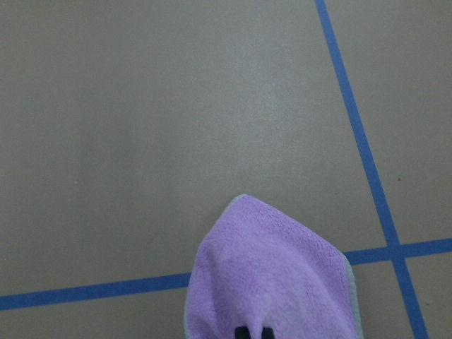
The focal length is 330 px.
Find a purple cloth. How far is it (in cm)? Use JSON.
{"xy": [265, 272], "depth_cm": 20.0}
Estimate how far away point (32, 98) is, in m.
0.310
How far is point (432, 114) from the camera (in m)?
0.294
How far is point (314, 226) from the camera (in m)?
0.257
